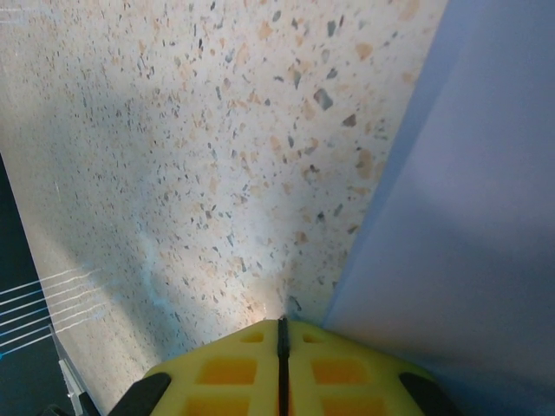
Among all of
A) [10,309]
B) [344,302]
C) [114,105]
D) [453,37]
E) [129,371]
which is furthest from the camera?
[10,309]

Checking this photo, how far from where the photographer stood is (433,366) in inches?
2.51

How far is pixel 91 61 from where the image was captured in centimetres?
15.2

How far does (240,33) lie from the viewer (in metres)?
0.080

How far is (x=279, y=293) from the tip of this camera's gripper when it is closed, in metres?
0.012

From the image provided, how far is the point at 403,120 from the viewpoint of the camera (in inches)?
2.24

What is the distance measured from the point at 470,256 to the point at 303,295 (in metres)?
0.044

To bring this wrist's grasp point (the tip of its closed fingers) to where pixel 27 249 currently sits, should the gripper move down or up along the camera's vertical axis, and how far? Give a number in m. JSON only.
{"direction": "down", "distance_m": 0.030}

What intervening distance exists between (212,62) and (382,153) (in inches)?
2.14

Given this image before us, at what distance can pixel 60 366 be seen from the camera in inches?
25.05

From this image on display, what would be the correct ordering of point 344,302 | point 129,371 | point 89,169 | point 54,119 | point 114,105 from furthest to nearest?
point 129,371 → point 54,119 → point 89,169 → point 114,105 → point 344,302

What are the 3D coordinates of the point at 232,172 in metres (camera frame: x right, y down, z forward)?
(-0.013, -0.011, 0.096)

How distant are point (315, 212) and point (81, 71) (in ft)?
0.504

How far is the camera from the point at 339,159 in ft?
0.225

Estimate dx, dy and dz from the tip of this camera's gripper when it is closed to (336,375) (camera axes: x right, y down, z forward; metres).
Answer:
(0.011, 0.000, -0.022)

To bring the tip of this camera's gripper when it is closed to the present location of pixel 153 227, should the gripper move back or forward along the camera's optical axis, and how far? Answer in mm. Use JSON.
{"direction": "forward", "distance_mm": 54}

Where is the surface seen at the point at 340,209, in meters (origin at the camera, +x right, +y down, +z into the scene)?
(0.013, 0.000, 0.072)

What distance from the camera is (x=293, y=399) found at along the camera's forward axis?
2.17 inches

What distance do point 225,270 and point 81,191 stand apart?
6.38 inches

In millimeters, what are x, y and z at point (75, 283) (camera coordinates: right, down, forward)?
(-195, 70, 323)

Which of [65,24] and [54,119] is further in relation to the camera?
[54,119]

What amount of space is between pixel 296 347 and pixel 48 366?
76.3 centimetres

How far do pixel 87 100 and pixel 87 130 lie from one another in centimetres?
1.8

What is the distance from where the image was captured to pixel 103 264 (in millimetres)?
228

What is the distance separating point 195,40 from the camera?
0.305 feet

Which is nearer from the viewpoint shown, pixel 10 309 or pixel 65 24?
pixel 65 24

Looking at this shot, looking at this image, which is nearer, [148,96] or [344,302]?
[344,302]
